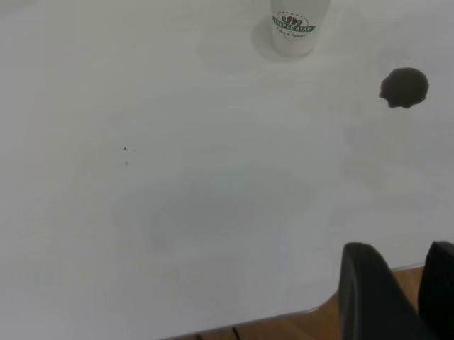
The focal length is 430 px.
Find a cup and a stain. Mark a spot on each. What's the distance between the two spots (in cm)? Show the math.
Cup: pixel (292, 27), depth ≈ 54.6 cm
Stain: pixel (404, 88), depth ≈ 57.1 cm
Difference in the image plane ≈ 16.5 cm
Depth difference = 57.1 - 54.6 = 2.5 cm
Distance = √(difference in the image plane² + depth difference²) = √(16.5² + 2.5²) = 16.7 cm
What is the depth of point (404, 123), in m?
0.547
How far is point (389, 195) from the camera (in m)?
0.505
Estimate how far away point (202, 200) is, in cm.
50.9
